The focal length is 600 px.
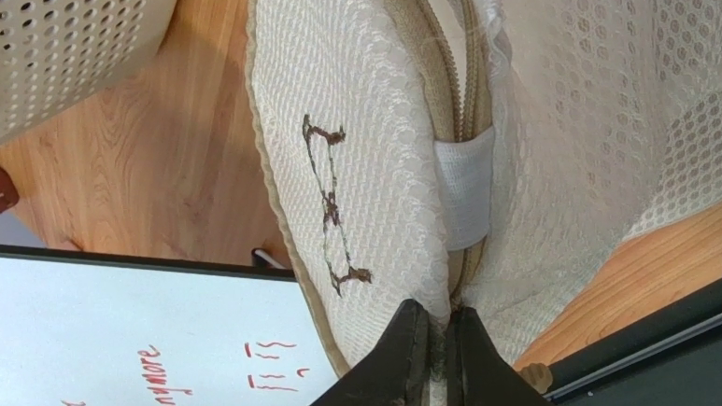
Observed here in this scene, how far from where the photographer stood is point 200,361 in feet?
1.36

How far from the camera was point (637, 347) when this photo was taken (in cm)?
30.2

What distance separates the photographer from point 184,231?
57.9 centimetres

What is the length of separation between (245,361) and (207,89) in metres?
0.18

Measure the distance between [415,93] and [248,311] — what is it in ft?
0.92

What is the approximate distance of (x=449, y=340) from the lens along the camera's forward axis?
0.11m

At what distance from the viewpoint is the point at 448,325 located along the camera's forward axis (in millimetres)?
123

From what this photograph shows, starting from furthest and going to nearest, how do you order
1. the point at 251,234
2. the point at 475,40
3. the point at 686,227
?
the point at 251,234, the point at 686,227, the point at 475,40

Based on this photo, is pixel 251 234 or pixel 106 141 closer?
pixel 251 234

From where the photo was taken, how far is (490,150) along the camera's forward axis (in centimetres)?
11.9

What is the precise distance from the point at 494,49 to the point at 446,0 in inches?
0.50

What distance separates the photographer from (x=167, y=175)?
536 mm

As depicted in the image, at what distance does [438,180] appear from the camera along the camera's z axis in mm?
119

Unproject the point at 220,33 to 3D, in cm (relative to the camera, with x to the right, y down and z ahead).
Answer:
(-8.1, -9.9, 37.7)

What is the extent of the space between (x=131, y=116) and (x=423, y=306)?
0.43 meters

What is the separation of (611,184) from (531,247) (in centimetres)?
2.7

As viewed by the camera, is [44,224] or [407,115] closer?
[407,115]

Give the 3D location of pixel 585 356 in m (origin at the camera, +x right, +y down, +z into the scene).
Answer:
(0.130, 0.088, 0.330)

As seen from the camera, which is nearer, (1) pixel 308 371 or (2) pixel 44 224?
(1) pixel 308 371

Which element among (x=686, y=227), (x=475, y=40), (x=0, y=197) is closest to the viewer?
(x=475, y=40)

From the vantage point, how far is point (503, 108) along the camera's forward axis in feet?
0.39

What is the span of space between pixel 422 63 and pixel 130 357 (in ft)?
1.19

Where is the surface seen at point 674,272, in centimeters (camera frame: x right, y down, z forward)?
(14.5, 3.1, 25.9)
